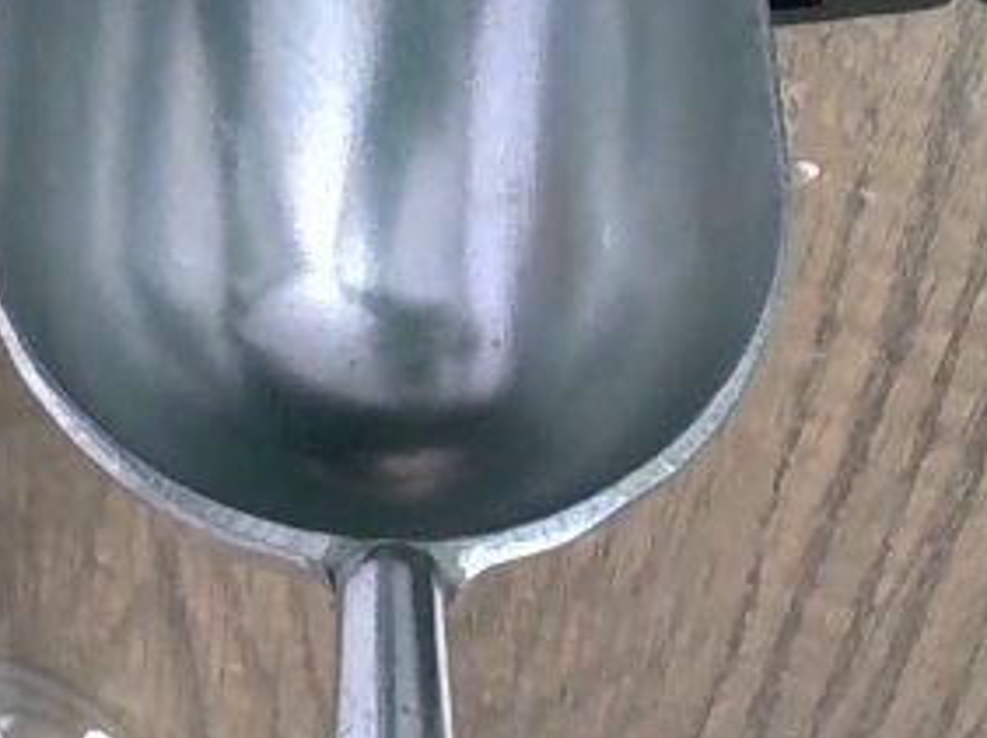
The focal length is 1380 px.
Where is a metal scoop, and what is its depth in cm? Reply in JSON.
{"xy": [383, 134], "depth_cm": 10.5}
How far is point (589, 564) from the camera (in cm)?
24.3
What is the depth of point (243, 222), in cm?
10.3
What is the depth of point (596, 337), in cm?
9.7
